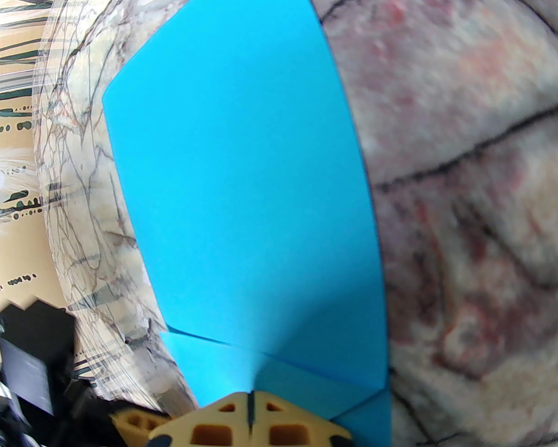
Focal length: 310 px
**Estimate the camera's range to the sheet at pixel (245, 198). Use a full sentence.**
Relative to the camera, the sheet at pixel (245, 198) sits at a depth of 7.2 centimeters.

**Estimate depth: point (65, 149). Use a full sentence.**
Measured from the camera, point (65, 149) is 21.3 centimeters away.

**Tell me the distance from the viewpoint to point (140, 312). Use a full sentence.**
The camera sees point (140, 312) at a depth of 14.8 centimeters.

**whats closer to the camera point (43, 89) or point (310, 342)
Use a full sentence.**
Of point (43, 89) and point (310, 342), the lower depth value goes to point (310, 342).

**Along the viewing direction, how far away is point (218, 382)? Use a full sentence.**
The distance between the camera and point (218, 382) comes out to 10.7 centimeters.

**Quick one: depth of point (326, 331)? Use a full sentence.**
Point (326, 331) has a depth from the camera of 6.5 centimeters.

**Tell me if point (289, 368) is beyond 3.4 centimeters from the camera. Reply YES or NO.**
YES.

